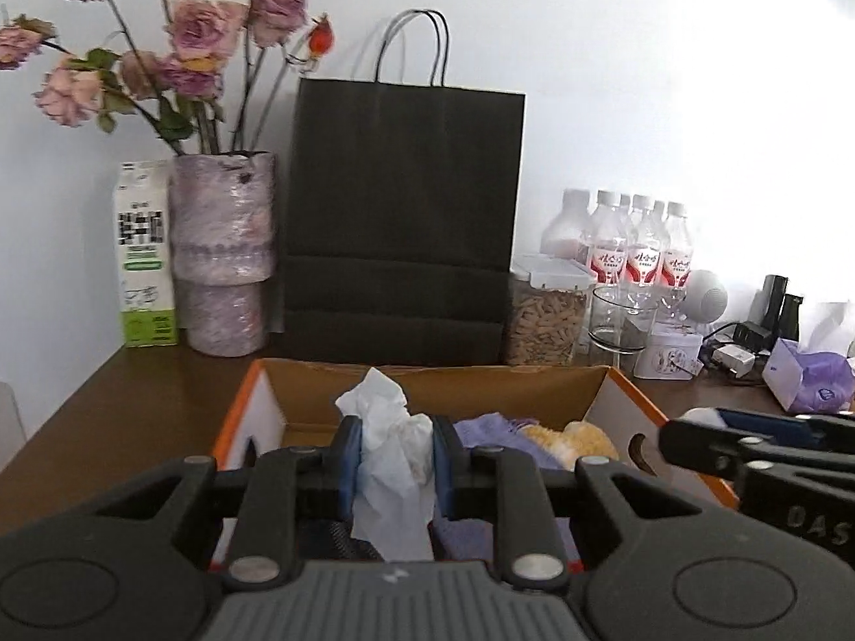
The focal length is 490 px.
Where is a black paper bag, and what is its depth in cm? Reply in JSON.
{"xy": [402, 225], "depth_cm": 53.2}
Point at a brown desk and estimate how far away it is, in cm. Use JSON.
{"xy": [97, 394], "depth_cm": 44.9}
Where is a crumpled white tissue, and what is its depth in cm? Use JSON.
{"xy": [392, 452], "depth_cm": 13.0}
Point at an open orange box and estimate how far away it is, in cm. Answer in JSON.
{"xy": [616, 394], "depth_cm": 41.1}
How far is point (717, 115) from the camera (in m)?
0.60
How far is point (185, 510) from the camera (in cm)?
7.2
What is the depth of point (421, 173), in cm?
51.6
